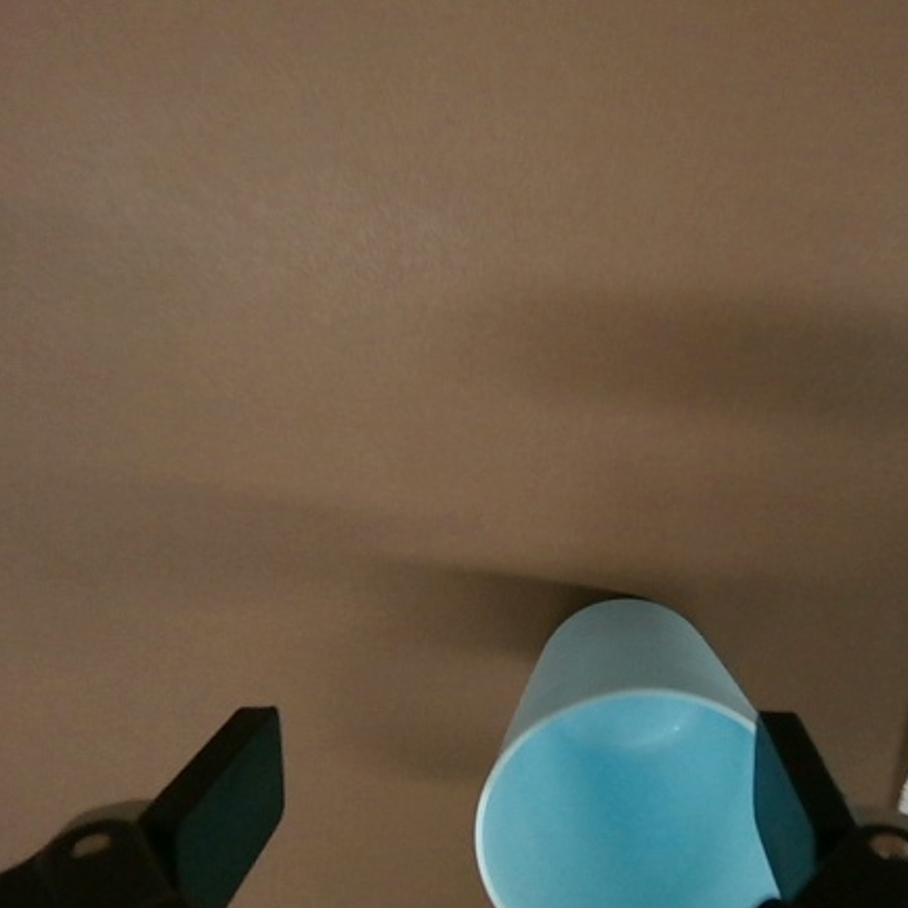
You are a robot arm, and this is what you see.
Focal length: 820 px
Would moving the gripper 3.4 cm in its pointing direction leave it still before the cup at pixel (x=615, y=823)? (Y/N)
Y.

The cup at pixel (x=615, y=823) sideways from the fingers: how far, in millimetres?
24 mm to the right or so.

